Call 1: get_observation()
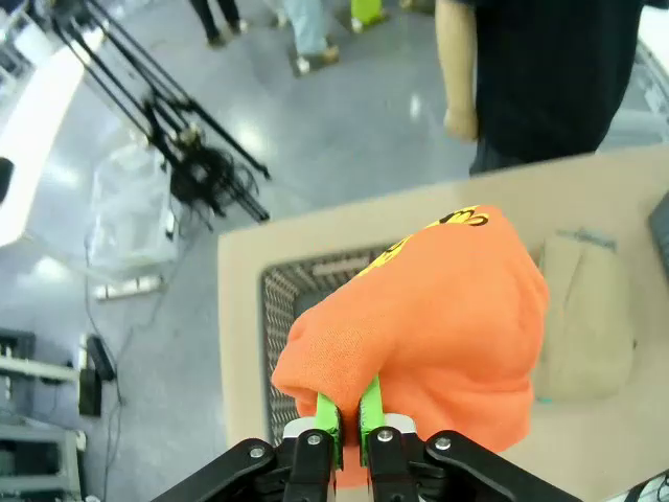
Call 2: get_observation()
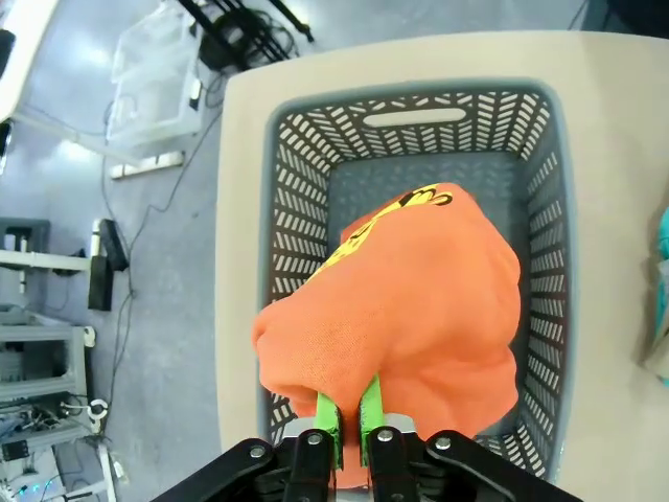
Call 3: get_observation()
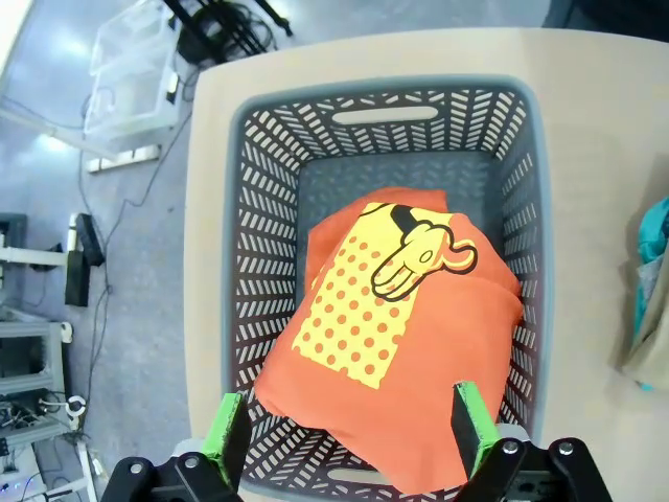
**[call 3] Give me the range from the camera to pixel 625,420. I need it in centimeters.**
27 cm.

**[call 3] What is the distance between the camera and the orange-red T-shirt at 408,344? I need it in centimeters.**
22 cm.

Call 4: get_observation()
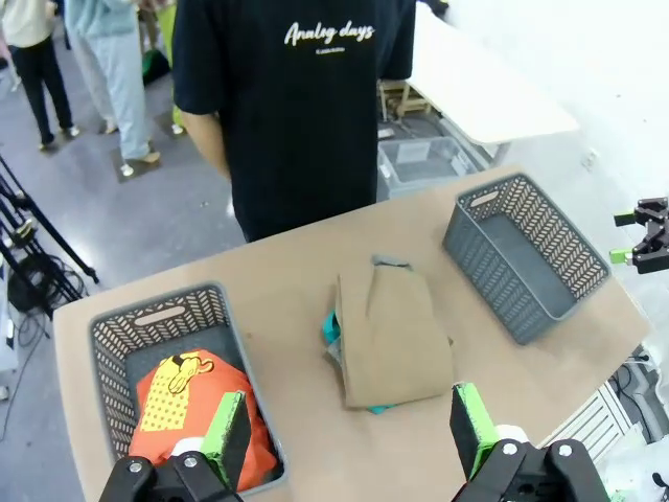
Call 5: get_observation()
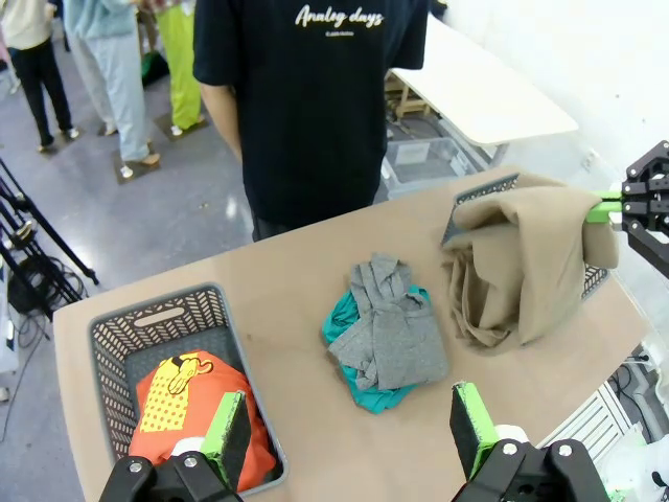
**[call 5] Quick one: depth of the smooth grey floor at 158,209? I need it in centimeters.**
188 cm.

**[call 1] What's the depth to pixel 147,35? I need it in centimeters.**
279 cm.

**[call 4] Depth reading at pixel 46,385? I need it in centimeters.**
125 cm.

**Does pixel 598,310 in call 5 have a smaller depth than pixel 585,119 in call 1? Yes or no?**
No.

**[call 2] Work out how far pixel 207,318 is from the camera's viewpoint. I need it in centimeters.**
142 cm.

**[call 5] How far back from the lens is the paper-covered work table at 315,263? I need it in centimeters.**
71 cm.

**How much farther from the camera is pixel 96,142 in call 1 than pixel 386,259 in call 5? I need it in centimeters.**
169 cm.

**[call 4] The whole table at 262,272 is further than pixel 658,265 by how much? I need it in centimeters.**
32 cm.

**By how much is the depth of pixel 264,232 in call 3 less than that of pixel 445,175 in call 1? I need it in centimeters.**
126 cm.

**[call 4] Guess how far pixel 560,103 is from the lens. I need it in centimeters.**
162 cm.

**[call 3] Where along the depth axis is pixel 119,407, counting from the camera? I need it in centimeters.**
146 cm.

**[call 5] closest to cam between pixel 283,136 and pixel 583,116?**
Pixel 283,136.

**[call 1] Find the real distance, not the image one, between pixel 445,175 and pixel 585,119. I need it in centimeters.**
104 cm.

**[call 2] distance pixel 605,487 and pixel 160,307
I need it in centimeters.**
161 cm.

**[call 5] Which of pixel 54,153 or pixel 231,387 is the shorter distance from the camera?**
Pixel 231,387.

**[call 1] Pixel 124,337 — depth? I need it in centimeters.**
169 cm.

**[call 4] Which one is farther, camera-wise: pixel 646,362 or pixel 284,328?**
Pixel 646,362.

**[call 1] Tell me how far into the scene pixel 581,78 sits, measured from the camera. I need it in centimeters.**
46 cm.

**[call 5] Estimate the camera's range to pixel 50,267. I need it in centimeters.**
112 cm.

